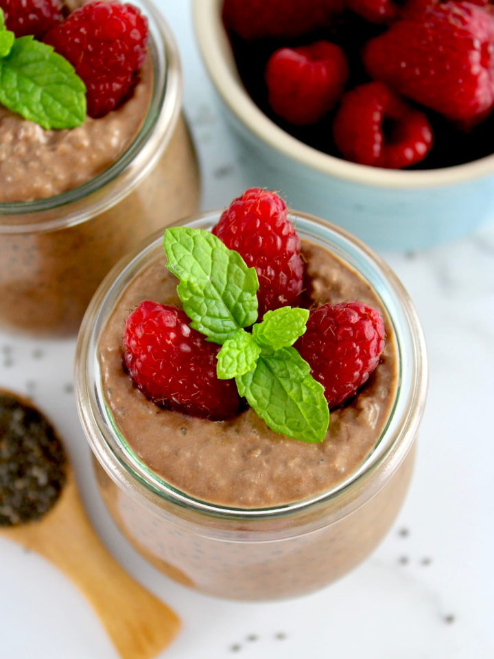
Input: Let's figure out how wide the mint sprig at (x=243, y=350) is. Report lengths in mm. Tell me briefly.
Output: 20 mm, roughly.
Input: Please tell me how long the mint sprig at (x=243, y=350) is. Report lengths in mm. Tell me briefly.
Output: 50 mm end to end.
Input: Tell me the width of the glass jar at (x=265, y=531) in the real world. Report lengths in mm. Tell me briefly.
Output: Roughly 73 mm.
